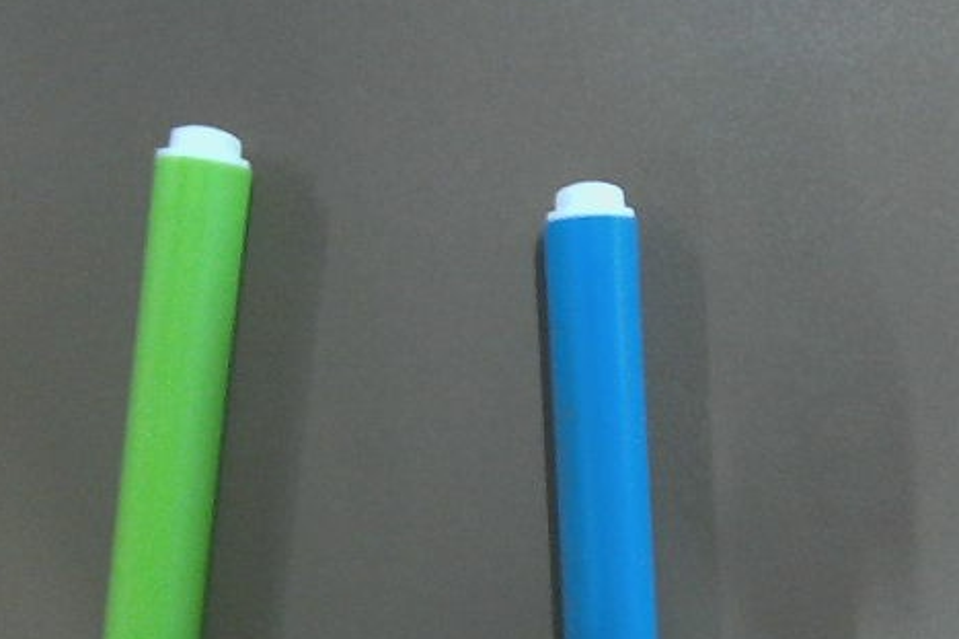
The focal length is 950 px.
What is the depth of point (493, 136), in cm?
16.8
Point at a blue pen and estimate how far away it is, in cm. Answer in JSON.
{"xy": [592, 249], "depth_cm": 15.3}
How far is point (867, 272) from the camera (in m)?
0.167
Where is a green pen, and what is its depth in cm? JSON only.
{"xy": [200, 177], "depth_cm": 15.5}
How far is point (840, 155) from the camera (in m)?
0.167
